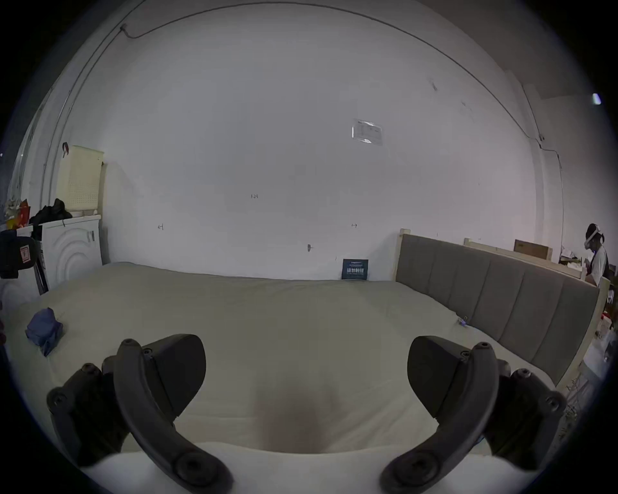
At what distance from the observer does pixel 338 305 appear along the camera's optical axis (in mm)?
736

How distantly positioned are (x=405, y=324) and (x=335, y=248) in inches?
25.04

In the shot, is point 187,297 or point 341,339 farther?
point 187,297

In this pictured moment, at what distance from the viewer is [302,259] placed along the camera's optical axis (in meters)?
1.090

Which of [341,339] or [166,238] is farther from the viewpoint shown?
[166,238]

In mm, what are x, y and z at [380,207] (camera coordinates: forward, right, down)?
(1109, 460, -258)

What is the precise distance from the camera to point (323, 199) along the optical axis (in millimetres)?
1050

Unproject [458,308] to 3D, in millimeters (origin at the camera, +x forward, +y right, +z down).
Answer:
(555, 608, 251)

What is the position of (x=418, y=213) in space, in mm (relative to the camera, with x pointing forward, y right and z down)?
(1161, 790, -245)

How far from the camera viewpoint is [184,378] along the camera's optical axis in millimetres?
52

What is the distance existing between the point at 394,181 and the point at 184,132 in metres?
1.416

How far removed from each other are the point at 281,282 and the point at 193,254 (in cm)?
58.0

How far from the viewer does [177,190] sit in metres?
0.900

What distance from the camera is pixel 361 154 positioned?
40.68 inches

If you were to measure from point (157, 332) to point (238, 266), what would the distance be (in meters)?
0.665

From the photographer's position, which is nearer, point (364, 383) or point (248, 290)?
point (364, 383)

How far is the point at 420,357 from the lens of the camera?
0.070m

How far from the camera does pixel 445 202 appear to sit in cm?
118.8

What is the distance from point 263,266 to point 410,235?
903 mm

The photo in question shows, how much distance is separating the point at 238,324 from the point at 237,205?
0.691 m

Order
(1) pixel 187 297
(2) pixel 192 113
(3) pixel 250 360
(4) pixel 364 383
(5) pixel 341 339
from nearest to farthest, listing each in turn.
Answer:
(4) pixel 364 383 → (3) pixel 250 360 → (5) pixel 341 339 → (1) pixel 187 297 → (2) pixel 192 113

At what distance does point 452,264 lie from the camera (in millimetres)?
641

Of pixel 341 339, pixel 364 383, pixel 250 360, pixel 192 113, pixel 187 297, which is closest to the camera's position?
pixel 364 383
